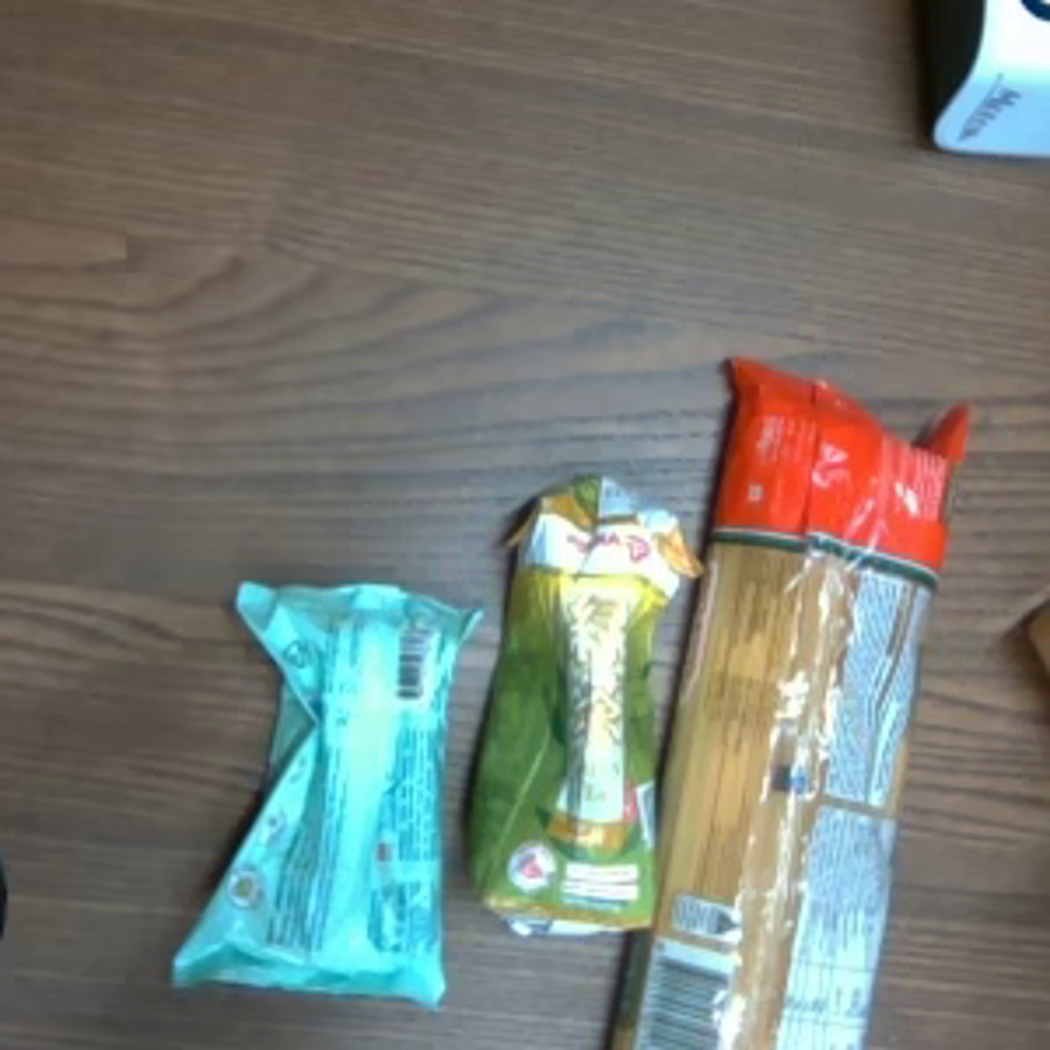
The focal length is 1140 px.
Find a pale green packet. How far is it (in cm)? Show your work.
Location: (320, 922)
Endpoints: (307, 990), (344, 589)
Size in pixels = √((344 - 307)² + (990 - 589)²) = 403 px
Real size ≈ 12.1 cm
Distance from the camera = focal length · real size / size in pixels = 1140 · 12.1 / 403 = 34.2 cm
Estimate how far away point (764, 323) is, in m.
0.436
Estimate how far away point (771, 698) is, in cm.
36.8
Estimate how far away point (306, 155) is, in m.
0.418
